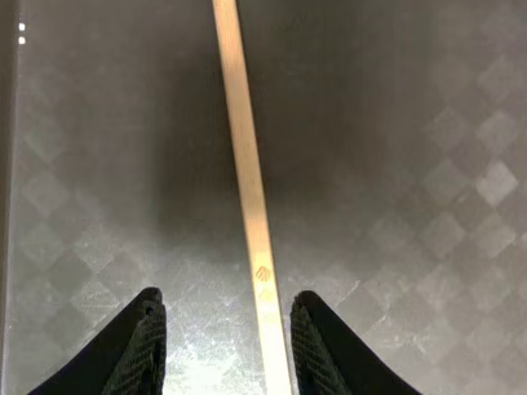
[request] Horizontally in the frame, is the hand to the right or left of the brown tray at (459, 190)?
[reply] left
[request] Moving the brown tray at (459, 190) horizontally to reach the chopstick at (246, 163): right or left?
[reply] left
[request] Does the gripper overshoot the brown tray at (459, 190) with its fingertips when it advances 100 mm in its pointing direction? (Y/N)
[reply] Y
